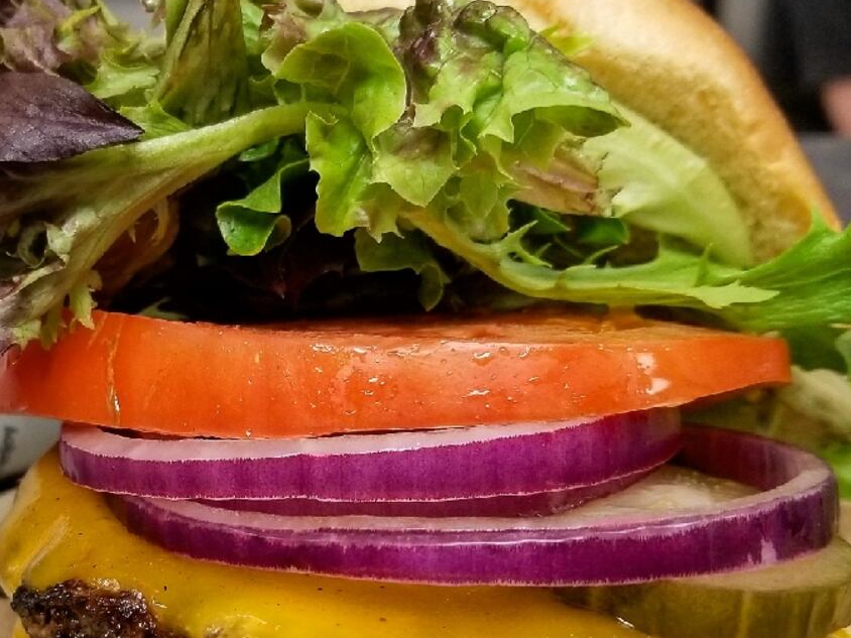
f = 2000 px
Measured along its longest side, the red onion ring at 542,538 is about 8.6 centimetres.
From the tomato slice at 373,374 to the red onion ring at 542,538 it is 2.9 centimetres.
From the viewpoint of this photo, the red onion ring at 542,538 is 24.1 centimetres away.
